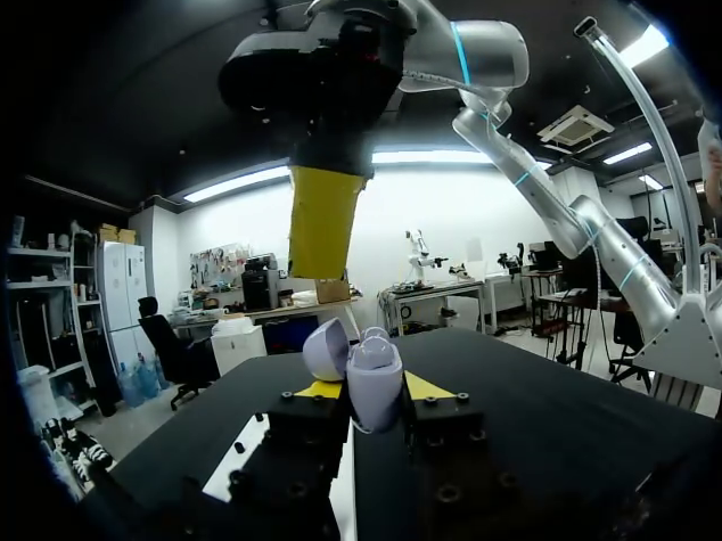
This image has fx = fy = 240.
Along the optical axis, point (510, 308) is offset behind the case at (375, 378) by 10 ft.
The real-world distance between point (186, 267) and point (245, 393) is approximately 12 ft.
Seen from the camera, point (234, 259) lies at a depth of 10 ft.
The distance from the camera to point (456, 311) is 10 ft.
